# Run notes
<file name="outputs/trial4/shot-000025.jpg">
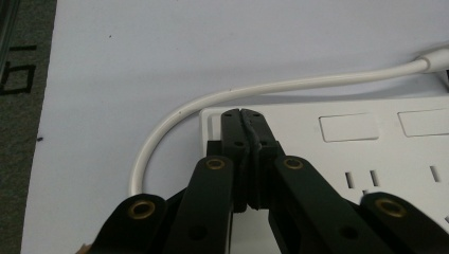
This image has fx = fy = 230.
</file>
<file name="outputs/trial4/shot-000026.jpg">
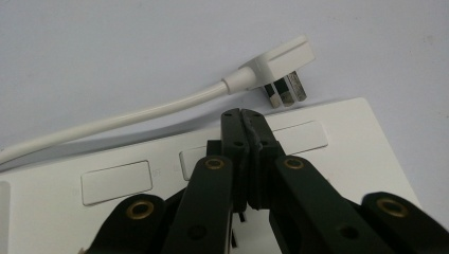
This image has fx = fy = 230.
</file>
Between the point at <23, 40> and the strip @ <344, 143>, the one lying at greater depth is the point at <23, 40>.
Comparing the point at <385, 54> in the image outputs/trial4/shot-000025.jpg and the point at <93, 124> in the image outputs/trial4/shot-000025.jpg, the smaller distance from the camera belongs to the point at <93, 124> in the image outputs/trial4/shot-000025.jpg.
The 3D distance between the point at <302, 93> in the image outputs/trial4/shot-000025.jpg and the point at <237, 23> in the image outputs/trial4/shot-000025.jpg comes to 7 cm.
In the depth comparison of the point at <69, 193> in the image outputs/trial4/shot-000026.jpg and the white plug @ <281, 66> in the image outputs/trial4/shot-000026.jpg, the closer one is the point at <69, 193> in the image outputs/trial4/shot-000026.jpg.
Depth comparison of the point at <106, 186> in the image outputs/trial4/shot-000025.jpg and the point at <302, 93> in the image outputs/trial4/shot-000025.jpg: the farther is the point at <302, 93> in the image outputs/trial4/shot-000025.jpg.
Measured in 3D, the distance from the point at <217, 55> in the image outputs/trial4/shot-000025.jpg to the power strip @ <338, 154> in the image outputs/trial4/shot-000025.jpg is 10 cm.
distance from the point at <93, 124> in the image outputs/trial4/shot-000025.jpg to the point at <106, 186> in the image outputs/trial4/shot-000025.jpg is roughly 4 cm
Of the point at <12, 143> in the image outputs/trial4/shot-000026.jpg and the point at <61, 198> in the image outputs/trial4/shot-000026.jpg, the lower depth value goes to the point at <61, 198> in the image outputs/trial4/shot-000026.jpg.
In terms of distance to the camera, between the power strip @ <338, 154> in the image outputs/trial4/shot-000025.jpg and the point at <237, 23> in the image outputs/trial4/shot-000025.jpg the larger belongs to the point at <237, 23> in the image outputs/trial4/shot-000025.jpg.
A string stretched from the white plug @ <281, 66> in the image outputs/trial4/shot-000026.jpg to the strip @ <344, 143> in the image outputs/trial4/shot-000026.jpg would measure 5 cm.
